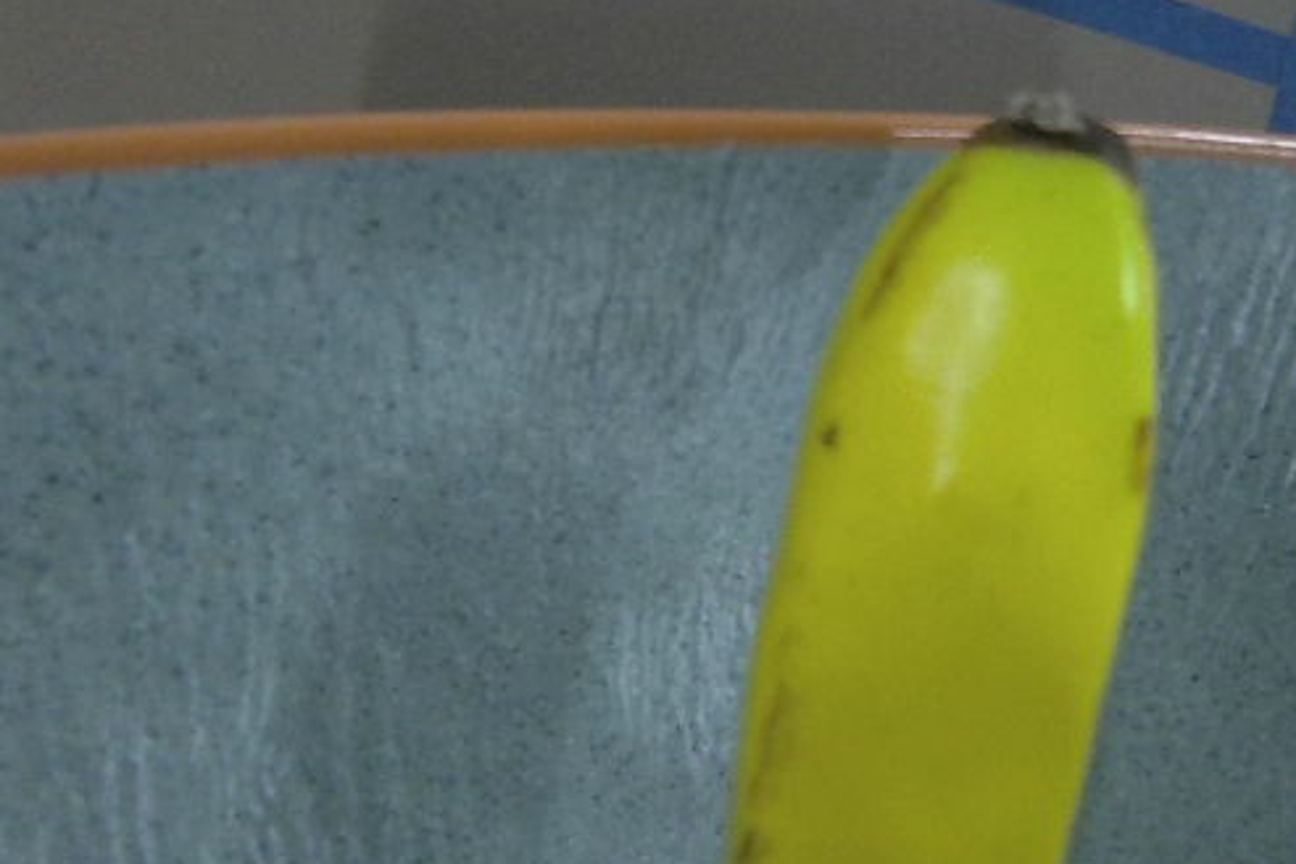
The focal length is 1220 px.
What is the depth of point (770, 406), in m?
0.170
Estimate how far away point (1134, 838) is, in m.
0.201
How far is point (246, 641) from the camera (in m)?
0.150
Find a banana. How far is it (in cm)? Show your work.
Location: (970, 491)
Edges: (794, 487), (1133, 566)
Size in the image = √((1133 - 794)² + (566 - 487)²) = 348 px
Real size ≈ 3.7 cm
Depth = focal length · real size / size in the image = 1220 · 3.7 / 348 = 13.0 cm
